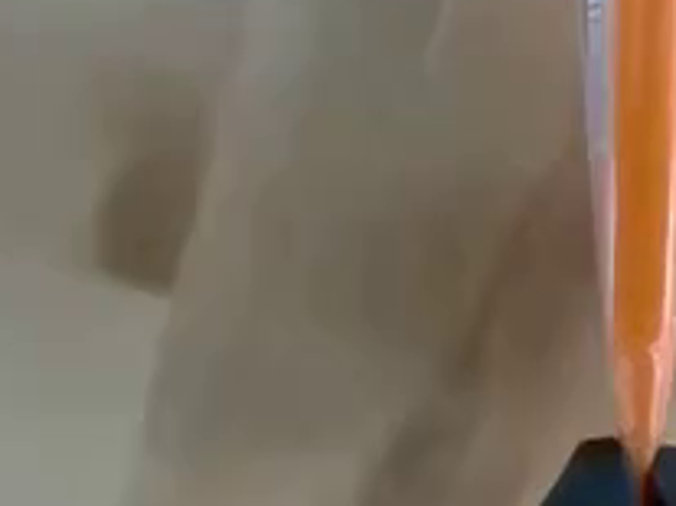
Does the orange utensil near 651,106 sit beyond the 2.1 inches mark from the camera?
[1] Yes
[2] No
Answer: [1]
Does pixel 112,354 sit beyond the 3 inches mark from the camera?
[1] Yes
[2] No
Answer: [1]
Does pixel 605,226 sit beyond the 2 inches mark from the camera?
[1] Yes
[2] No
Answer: [1]
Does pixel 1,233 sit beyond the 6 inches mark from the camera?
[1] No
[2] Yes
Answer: [1]
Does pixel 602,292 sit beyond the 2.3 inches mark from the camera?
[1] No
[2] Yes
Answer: [2]
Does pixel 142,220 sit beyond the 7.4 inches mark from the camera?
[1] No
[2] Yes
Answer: [1]
